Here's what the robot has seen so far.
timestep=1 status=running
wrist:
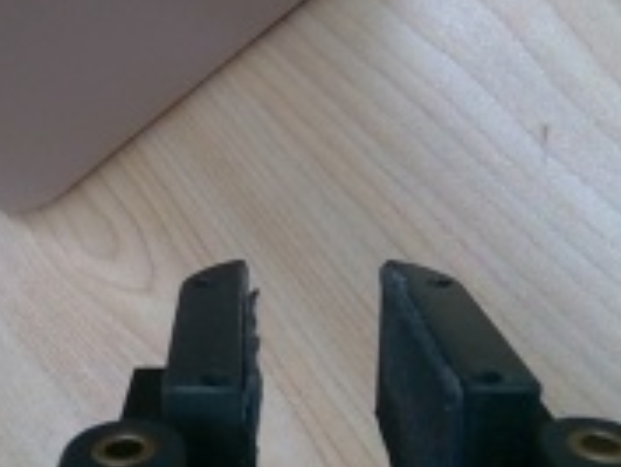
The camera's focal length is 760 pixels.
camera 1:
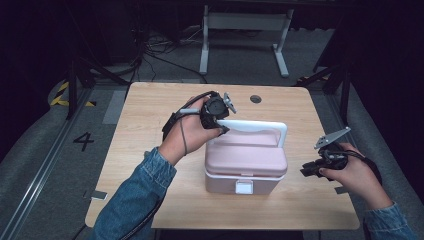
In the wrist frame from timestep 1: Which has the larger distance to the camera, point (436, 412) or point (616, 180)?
Point (616, 180)

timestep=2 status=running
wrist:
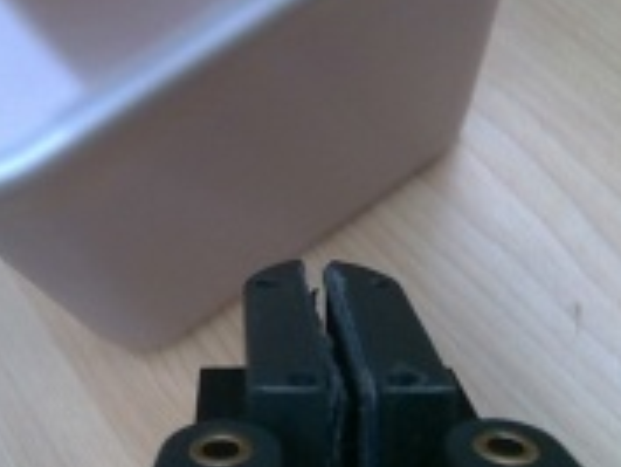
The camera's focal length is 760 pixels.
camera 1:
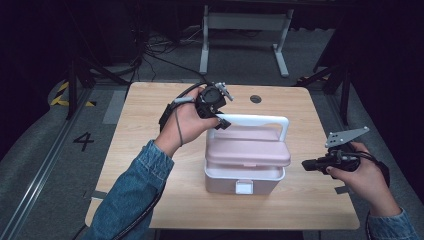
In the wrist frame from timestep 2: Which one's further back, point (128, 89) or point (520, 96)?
Point (520, 96)

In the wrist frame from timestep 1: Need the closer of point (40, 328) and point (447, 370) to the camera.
Point (447, 370)

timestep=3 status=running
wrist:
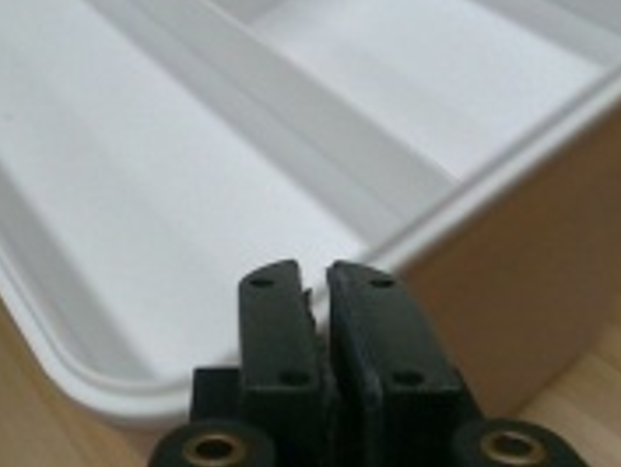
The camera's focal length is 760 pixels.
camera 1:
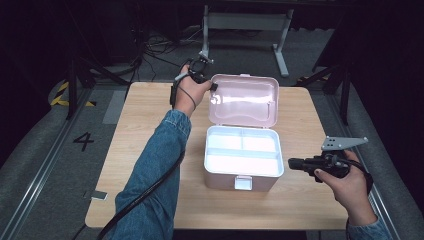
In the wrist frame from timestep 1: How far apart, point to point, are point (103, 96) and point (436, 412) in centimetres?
12 cm

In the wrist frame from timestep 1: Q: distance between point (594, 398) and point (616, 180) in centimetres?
5 cm

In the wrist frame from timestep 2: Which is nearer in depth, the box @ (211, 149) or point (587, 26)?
The box @ (211, 149)

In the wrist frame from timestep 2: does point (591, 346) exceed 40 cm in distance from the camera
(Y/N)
N

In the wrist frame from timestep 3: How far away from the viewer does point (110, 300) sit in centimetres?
18 cm

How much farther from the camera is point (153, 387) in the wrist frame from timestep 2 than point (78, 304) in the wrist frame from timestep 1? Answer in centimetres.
4 cm

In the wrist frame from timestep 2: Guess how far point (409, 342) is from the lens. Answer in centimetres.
9 cm

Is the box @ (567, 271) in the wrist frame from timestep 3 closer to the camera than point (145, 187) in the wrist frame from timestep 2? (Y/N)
N

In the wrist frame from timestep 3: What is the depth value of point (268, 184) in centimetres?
20 cm

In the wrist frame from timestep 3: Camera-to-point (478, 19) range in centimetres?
22 cm

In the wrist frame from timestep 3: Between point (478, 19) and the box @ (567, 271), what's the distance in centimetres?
7 cm

